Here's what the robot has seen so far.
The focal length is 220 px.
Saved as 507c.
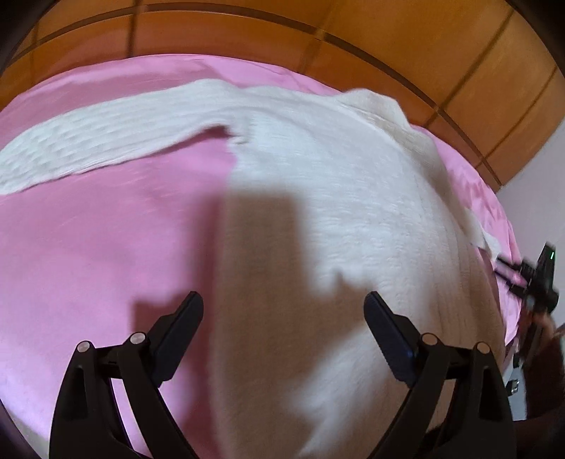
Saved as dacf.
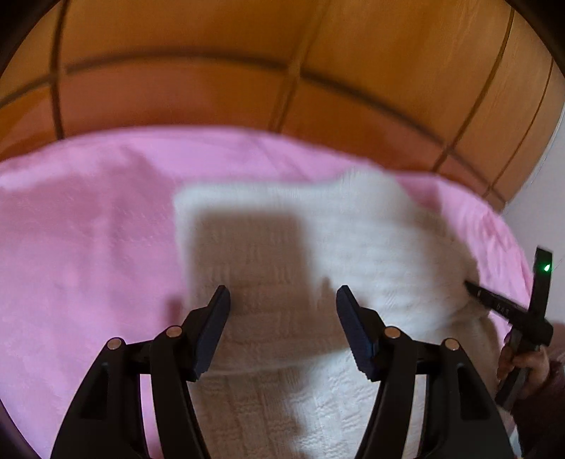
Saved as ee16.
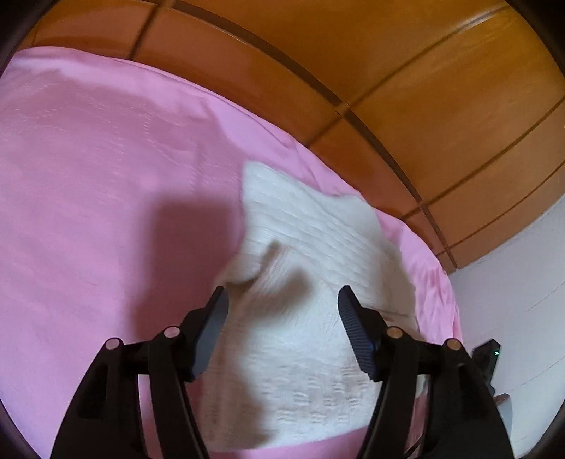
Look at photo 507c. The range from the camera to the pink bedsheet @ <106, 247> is 130 mm.
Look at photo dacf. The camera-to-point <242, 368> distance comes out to 108 mm.
